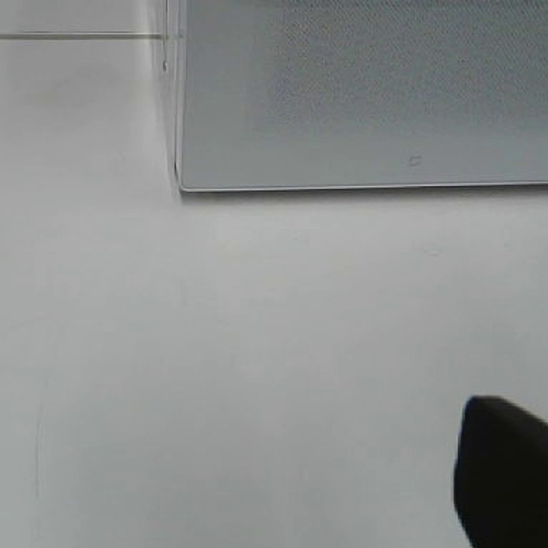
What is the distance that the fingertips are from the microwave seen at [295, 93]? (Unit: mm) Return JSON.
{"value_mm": 404}
